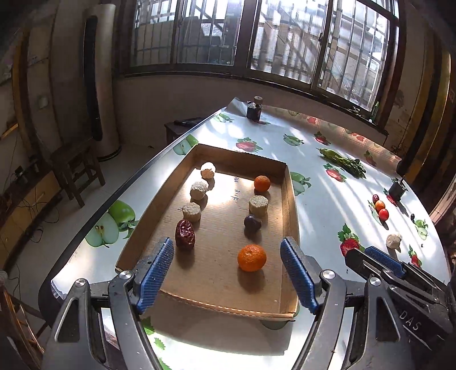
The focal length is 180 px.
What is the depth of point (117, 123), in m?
1.63
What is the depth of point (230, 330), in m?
0.15
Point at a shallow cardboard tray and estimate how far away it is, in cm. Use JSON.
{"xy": [205, 276], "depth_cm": 19.8}
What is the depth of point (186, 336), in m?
0.14
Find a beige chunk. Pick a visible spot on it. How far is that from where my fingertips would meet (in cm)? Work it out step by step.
Where the fingertips would meet: pixel (227, 237), depth ≈ 13.1 cm
Beige chunk: pixel (258, 202), depth ≈ 27.6 cm
Forward = object depth − fingertip depth = 27.6 − 13.1 = 14.5 cm
Right of the fingertips ≈ 5.0 cm
Down from the fingertips ≈ -1.8 cm
Total distance = √(forward² + right² + down²) = √(14.5² + 5.0² + (-1.8)²) = 15.4 cm
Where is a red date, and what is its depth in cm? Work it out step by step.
Position in the image: (184, 229)
Edge pixels: (185, 219), (185, 249)
Apparent size = 249 − 219 = 30 px
Physical size ≈ 3.9 cm
Distance = focal length × physical size ÷ apparent size = 180 × 3.9 ÷ 30 = 23.4 cm
